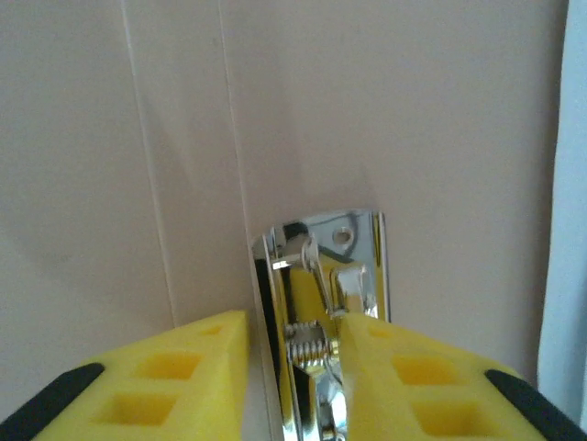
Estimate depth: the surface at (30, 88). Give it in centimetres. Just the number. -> 7.2
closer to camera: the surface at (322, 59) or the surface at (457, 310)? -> surface at (322, 59)
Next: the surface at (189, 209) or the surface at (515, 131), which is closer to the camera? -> surface at (189, 209)
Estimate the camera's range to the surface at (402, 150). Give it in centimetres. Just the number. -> 9.5
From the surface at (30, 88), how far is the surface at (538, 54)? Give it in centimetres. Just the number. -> 13.0
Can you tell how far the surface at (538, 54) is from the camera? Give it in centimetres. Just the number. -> 10.3
